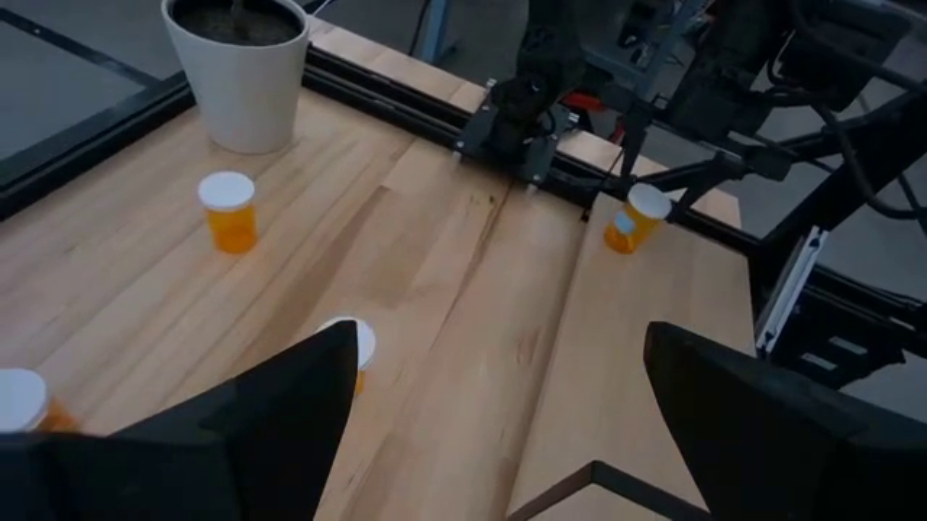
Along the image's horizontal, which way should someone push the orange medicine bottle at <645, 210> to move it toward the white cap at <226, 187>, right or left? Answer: left
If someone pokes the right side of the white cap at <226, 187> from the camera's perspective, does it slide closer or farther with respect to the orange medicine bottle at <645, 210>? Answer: farther
